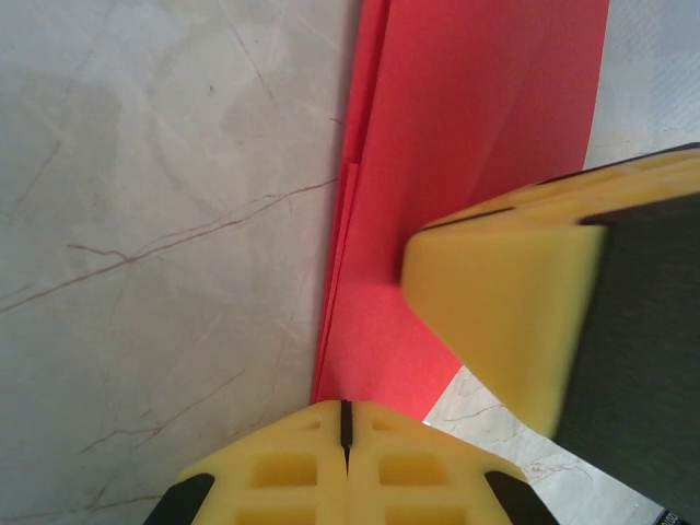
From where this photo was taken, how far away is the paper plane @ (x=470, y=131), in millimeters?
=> 102 millimeters
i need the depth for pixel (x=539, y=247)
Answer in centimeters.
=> 6.3 centimeters
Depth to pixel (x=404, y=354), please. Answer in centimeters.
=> 10.3 centimeters
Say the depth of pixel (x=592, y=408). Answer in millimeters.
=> 63 millimeters
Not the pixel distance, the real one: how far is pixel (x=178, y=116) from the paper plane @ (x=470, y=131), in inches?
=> 2.7 inches
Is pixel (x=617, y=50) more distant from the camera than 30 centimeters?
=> no
